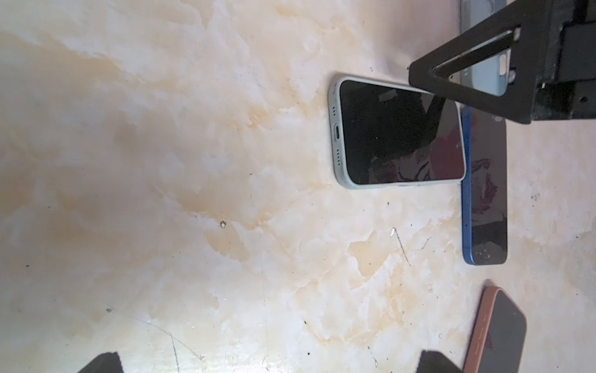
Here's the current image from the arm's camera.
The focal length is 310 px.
larger camera distance point (505, 222) or point (303, 271) - point (505, 222)
point (299, 188) depth - 20.3cm
camera proximity point (38, 25) vs point (260, 276) - point (38, 25)
point (106, 5) range from camera - 14.3cm
camera-to-point (592, 247) distance - 53.2cm
direct distance point (505, 222)–point (592, 247) - 30.9cm
